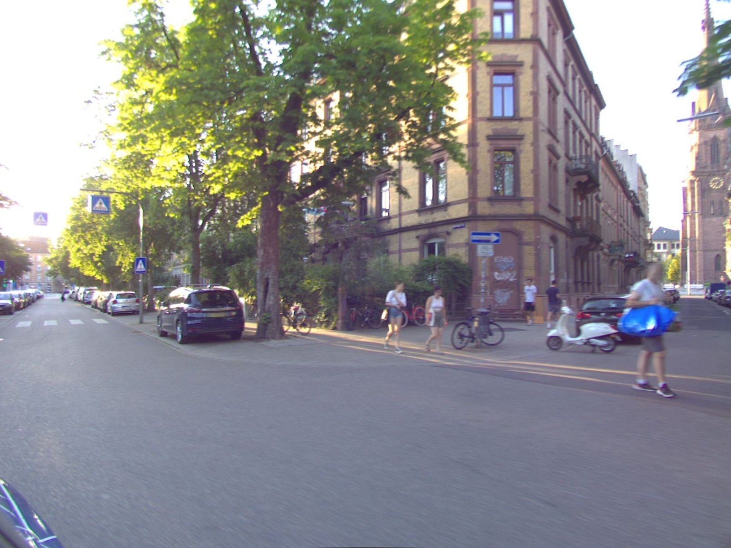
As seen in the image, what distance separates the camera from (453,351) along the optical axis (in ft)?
37.0

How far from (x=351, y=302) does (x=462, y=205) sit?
7.67m

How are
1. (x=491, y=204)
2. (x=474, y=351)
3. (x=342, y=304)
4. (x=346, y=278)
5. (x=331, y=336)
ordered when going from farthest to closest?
(x=491, y=204) > (x=346, y=278) > (x=342, y=304) > (x=331, y=336) > (x=474, y=351)

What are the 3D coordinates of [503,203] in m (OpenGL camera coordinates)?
(6.15, 3.03, -20.15)

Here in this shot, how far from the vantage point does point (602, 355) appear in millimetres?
10446

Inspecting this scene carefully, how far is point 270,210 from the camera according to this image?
1393 cm

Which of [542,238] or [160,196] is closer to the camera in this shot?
[542,238]

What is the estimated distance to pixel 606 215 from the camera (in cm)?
3881

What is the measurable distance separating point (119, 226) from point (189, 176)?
14.9 meters

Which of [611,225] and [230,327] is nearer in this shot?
[230,327]

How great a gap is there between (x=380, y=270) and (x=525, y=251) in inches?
266

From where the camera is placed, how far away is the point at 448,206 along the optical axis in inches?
840

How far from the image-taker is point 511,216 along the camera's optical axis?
19.9 metres

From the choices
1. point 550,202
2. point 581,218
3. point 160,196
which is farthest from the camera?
point 581,218

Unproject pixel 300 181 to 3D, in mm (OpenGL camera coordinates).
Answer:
(-2221, 3075, -15615)

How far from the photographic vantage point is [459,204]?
68.1 ft

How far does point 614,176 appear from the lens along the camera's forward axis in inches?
1682

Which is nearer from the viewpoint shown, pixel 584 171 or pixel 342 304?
pixel 342 304

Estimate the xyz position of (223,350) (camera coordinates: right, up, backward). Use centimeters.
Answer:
(-368, -194, -1189)

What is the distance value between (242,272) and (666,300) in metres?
19.7

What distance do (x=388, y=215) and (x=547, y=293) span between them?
34.8 feet

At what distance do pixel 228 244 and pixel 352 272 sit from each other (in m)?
10.3

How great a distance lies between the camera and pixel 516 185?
66.4 ft
